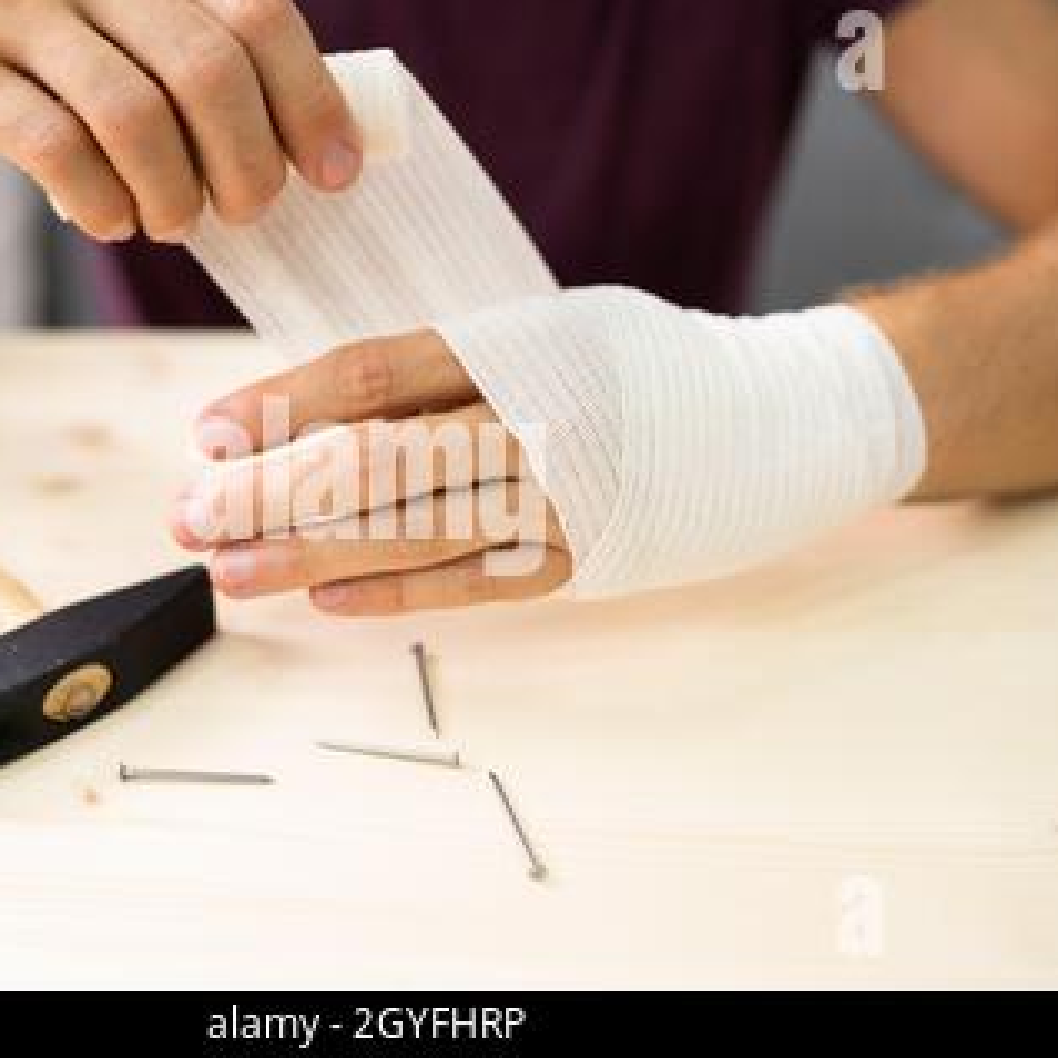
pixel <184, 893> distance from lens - 57.4 cm
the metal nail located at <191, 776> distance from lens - 61.1 cm
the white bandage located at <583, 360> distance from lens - 64.7 cm
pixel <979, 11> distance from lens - 89.2 cm
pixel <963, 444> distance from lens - 71.2 cm
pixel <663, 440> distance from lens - 64.6 cm
